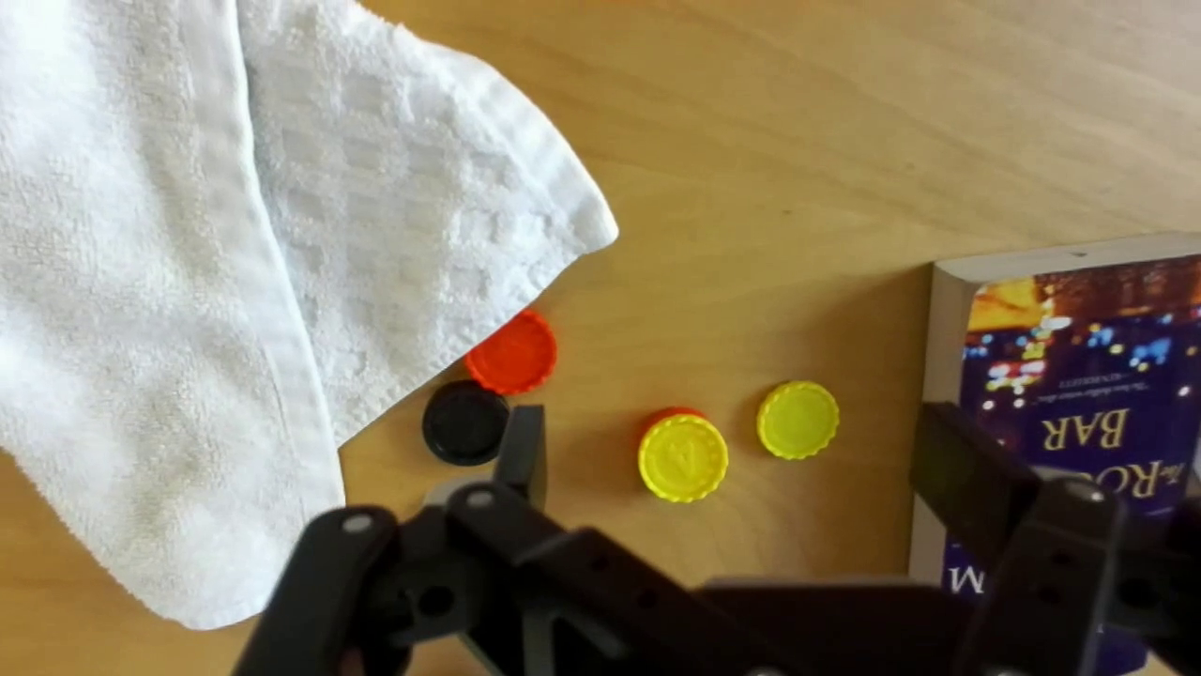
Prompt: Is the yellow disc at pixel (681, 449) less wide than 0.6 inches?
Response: no

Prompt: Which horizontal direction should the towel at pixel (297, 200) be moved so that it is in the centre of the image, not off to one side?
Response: right

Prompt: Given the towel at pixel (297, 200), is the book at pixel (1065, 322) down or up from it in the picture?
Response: down

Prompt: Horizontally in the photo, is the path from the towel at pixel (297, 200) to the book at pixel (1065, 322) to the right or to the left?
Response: right

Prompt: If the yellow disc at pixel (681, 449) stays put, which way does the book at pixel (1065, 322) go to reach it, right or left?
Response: left

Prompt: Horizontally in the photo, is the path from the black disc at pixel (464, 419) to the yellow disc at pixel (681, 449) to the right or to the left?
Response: right

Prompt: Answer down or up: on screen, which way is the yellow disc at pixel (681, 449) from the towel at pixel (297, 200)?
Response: down

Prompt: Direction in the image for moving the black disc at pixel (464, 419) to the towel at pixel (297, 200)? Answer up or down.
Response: up

